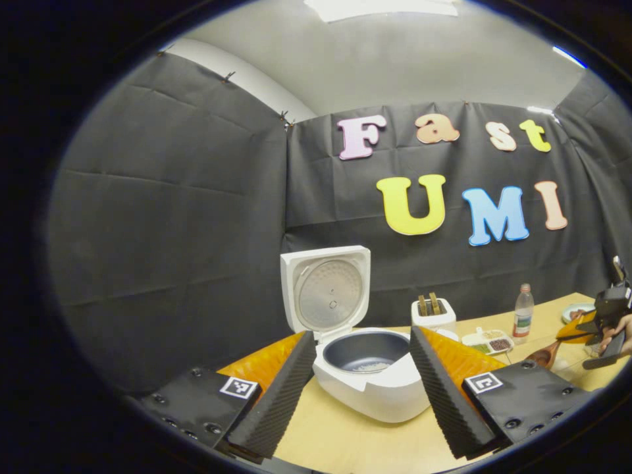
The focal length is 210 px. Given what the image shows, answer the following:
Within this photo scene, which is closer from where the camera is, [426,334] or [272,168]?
[426,334]

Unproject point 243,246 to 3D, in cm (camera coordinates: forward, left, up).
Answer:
(94.3, 34.0, -4.8)

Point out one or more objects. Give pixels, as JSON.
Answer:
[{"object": "open rice cooker", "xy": [368, 375]}]

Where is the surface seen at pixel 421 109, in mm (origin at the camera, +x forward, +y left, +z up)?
(950, -594, 913)

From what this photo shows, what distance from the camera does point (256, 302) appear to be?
93.4cm

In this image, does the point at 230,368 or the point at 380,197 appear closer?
the point at 230,368

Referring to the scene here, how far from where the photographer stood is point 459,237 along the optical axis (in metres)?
0.816

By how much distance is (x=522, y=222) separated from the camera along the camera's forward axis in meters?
0.663

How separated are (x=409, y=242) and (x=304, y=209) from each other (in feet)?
1.938

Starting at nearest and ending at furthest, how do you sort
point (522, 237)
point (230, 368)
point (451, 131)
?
point (230, 368), point (522, 237), point (451, 131)

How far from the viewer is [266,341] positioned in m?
0.912

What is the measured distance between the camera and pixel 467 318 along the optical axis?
29.78 inches

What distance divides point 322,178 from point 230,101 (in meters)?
0.766

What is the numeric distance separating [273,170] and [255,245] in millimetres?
510

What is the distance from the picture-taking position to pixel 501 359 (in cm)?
32.6

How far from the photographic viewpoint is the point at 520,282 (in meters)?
0.641

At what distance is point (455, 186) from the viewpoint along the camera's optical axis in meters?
0.838

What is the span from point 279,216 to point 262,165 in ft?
1.137
